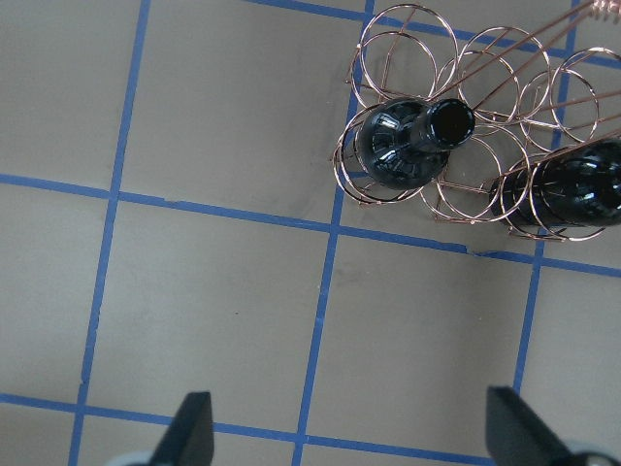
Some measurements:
Question: please estimate depth for the point at (416, 372)
Round it. Tell me briefly.
Answer: That's 20 in.

Question: What's the as-the-crow-flies distance from the point at (416, 372) to the point at (36, 171)? Round it. Tell me briefly.
Answer: Close to 19 in.

Question: Could you check if the point at (185, 384) is closer to the camera than 15 in? Write 1 for yes and 0 for no.
Answer: 0

Question: Please report the distance between the lens and the point at (151, 66). Round it. Tell me briefly.
Answer: About 19 in.

Question: How far is the point at (114, 352) to the point at (566, 145)? Round it. Tell me briefly.
Answer: It comes to 22 in.

